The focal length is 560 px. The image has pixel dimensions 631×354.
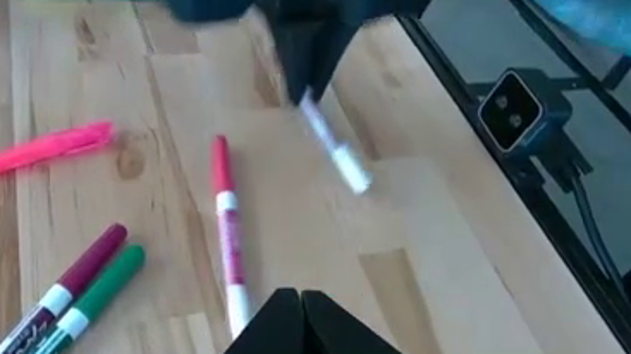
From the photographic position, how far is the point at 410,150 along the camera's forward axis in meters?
0.396

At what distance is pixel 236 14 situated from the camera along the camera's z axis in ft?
0.965

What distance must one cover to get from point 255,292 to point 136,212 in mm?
82

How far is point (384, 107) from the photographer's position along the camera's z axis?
42.2cm

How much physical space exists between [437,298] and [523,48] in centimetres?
222.9

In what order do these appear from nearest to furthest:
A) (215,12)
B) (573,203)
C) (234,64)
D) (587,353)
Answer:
(215,12) < (587,353) < (573,203) < (234,64)

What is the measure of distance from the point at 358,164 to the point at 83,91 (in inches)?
7.36

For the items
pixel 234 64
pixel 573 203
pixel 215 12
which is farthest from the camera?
pixel 234 64

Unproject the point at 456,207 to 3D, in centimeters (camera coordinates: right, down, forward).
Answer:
(9.0, 2.0, 37.0)

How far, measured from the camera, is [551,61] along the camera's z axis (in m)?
2.323

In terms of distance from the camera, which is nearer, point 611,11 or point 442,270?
point 442,270

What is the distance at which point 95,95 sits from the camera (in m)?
0.361

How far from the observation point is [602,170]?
191.2cm

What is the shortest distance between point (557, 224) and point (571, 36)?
234.1cm

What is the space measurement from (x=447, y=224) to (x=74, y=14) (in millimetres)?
310

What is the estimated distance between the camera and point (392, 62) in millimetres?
463

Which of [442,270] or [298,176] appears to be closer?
[442,270]

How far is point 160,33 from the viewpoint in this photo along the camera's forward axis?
1.380 feet

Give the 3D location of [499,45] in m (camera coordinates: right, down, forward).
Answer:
(0.714, -0.511, 2.321)

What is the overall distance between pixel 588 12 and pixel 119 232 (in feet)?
8.149

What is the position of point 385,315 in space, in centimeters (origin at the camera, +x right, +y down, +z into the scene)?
(3.8, 7.5, 30.2)

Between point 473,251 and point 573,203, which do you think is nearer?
point 473,251

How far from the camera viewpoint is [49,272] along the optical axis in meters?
0.269
